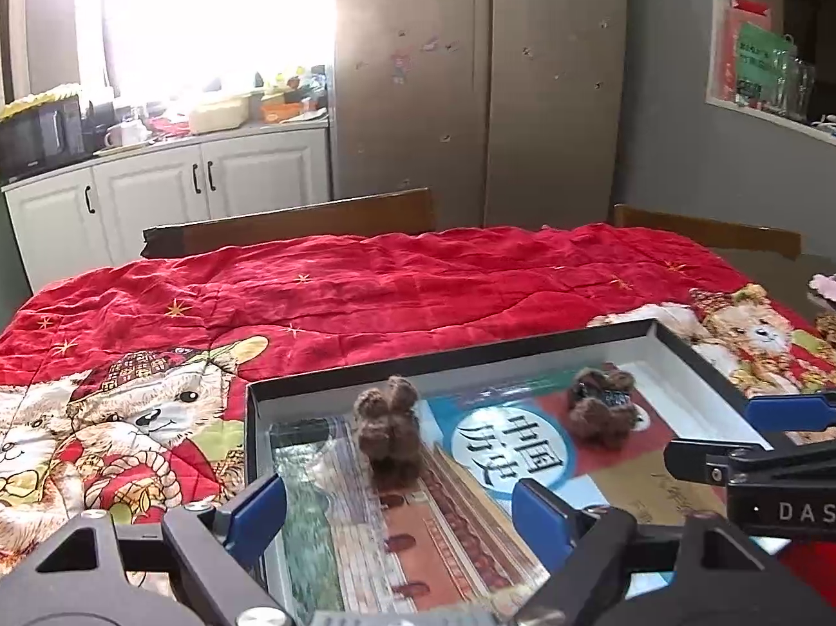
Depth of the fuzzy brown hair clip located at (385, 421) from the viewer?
23.9 centimeters from the camera.

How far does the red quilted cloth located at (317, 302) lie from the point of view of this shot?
Estimated at 44.2 centimeters.

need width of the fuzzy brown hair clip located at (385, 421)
About 3.2 centimeters, judging by the image.

